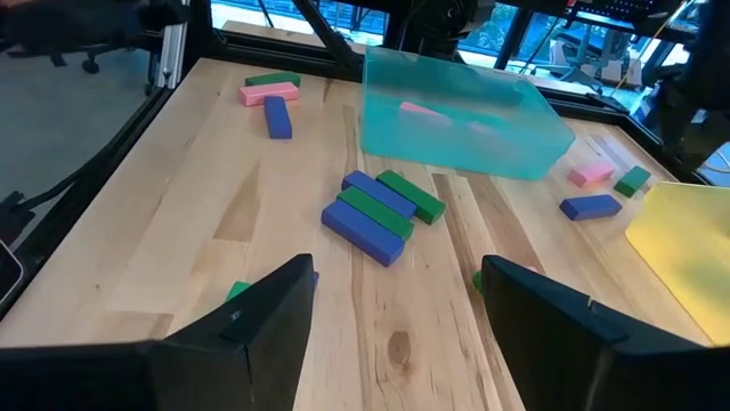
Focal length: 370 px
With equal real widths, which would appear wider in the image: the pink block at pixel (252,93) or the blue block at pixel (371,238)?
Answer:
the blue block
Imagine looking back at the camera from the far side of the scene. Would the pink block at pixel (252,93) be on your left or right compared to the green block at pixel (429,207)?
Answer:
right
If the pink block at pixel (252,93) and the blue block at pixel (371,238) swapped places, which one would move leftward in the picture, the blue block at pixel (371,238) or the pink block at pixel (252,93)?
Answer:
the blue block
